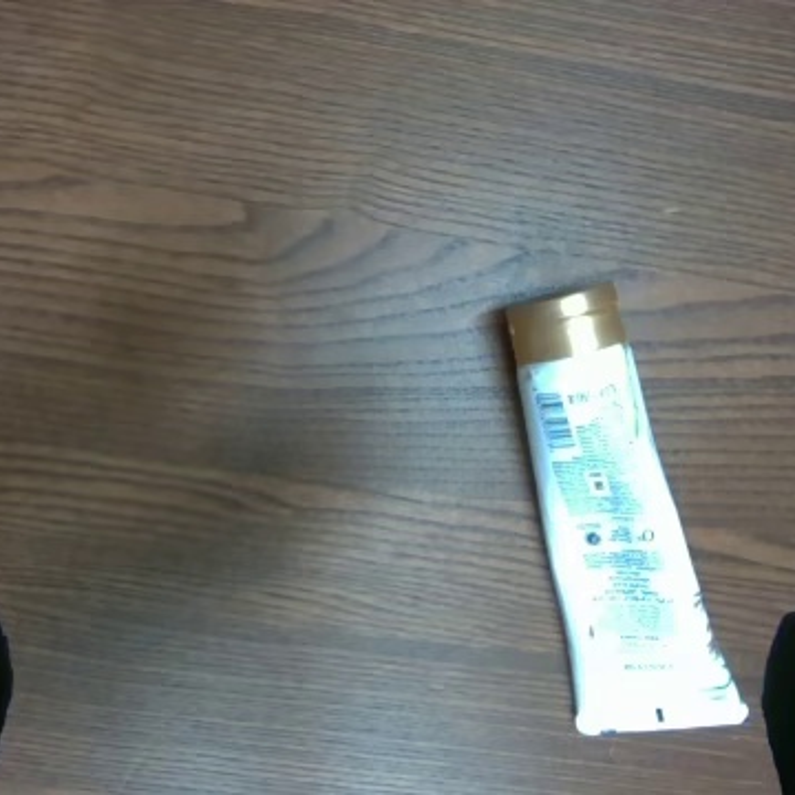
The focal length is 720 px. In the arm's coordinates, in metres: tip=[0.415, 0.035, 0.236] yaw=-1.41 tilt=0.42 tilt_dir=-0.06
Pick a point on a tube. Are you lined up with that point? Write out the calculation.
Tube: pixel (654, 685)
Where the gripper would land: (325, 450)
Gap right in the picture ≈ 0.147 m
Gap up in the picture ≈ -0.102 m
Picture right, in the arm's axes = (cos(yaw), sin(yaw)) = (cos(-1.41), sin(-1.41)) = (0.160, -0.987)
Picture up, in the arm's axes = (-sin(yaw), cos(yaw)) = (0.987, 0.160)
Move = gap right × picture right + gap up × picture up = 0.147 × (0.160, -0.987) + (-0.102) × (0.987, 0.160) = (-0.077, -0.161) m
Goal = tip + move = (0.415, 0.035) + (-0.077, -0.161) = (0.338, -0.126) m
Distance to move = √((-0.077)² + (-0.161)²) = 0.178 m
Lined up (within 0.02 m)? 0.178 ≥ 0.02, so no
